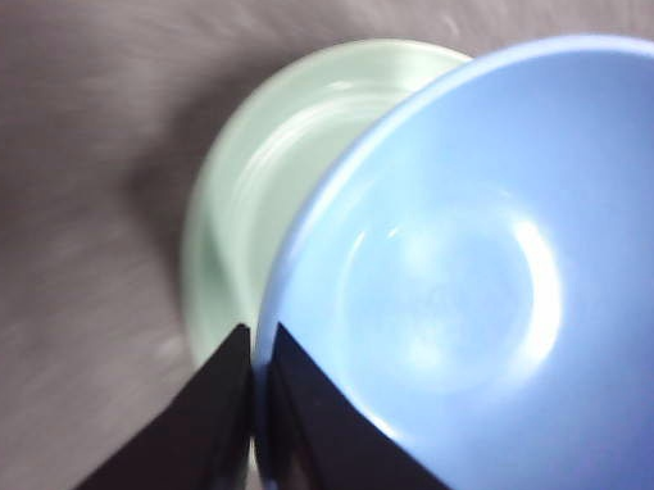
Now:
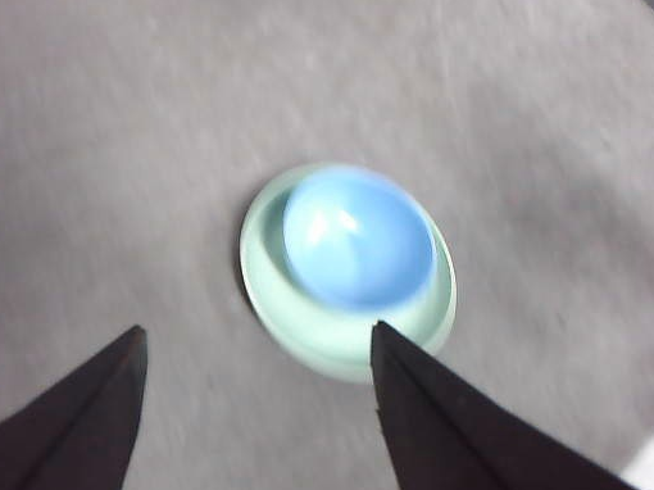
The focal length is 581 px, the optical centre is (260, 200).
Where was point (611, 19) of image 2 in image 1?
out of view
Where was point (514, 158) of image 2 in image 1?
out of view
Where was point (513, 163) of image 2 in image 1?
out of view
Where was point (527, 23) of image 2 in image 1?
out of view
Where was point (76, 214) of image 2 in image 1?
out of view
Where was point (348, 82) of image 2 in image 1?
out of view
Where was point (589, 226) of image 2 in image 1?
out of view
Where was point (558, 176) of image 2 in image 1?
out of view
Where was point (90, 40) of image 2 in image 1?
out of view
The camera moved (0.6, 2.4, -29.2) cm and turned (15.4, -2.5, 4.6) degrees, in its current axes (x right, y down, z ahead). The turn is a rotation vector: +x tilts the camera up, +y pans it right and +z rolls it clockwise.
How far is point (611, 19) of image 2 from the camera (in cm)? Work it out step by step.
Match in image 1: out of view, so can't triangulate
Estimated depth ≈ 83.4 cm
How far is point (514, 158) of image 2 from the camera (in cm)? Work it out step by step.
Match in image 1: out of view, so can't triangulate
Estimated depth ≈ 66.3 cm
